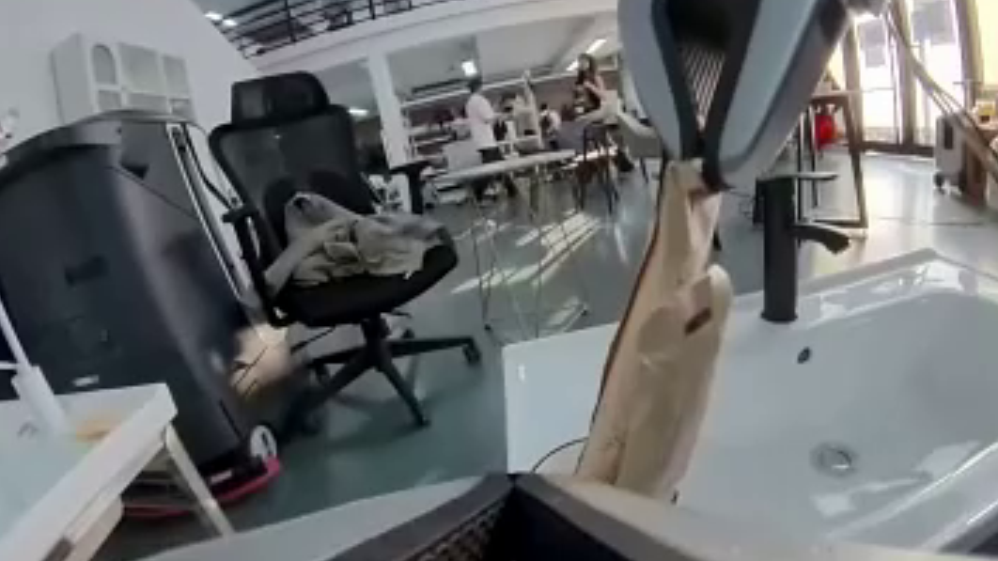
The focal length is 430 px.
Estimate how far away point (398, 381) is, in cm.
126.3
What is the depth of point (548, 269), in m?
2.431
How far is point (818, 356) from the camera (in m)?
0.425
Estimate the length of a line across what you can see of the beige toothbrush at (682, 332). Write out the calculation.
True span ≈ 3.3 cm
Edge pixels: (624, 317), (719, 343)
Span in pixels = √((719 − 624)² + (343 − 317)²) = 98 px
